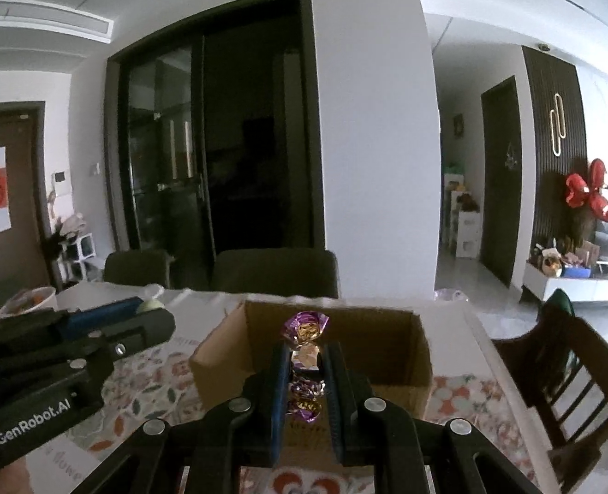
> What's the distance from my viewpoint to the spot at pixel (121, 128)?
The camera is 164.4 cm from the spot at pixel (121, 128).
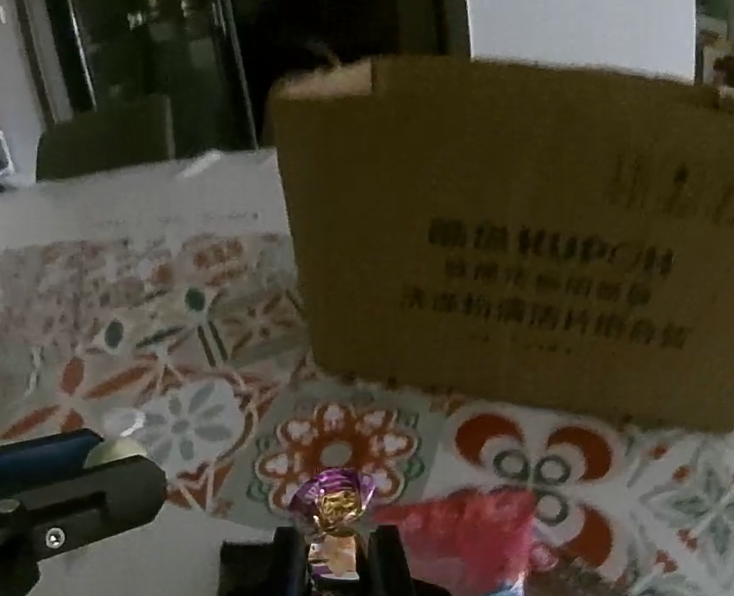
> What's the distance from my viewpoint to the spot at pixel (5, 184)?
The camera is 175.8 cm from the spot at pixel (5, 184).
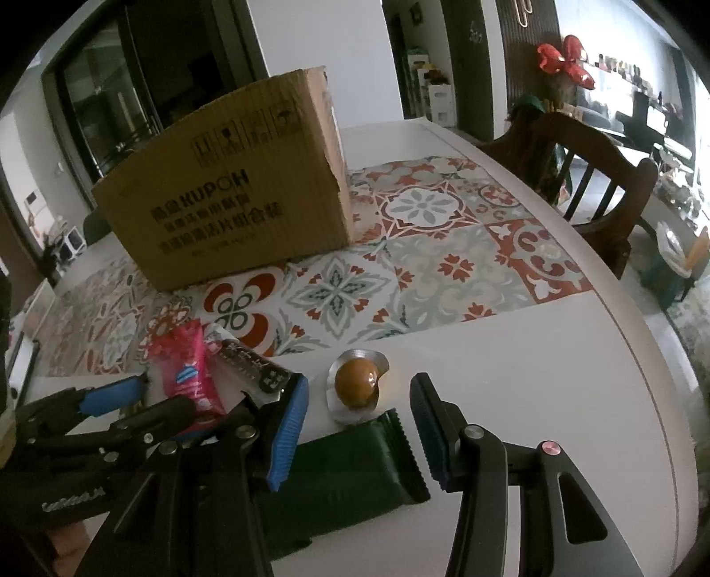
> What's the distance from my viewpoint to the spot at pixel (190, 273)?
The camera is 23.3 cm from the spot at pixel (190, 273).
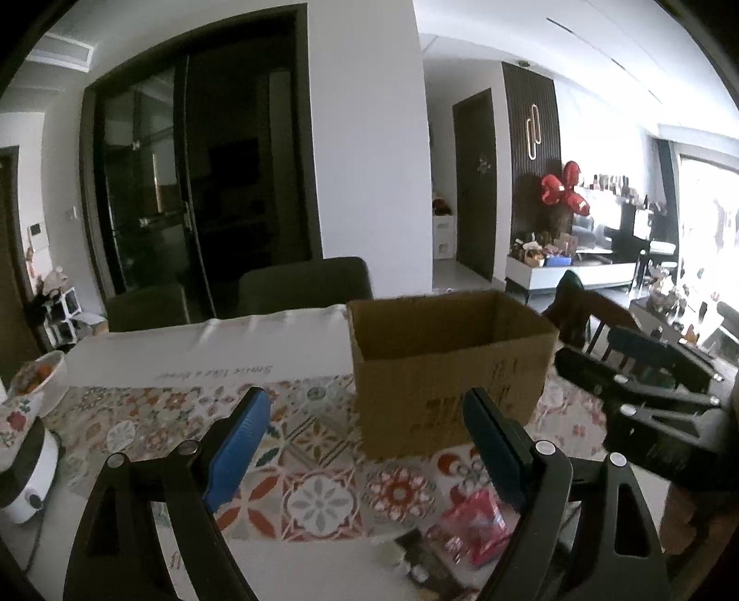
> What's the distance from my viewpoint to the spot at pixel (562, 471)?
The camera is 5.8 cm from the spot at pixel (562, 471).
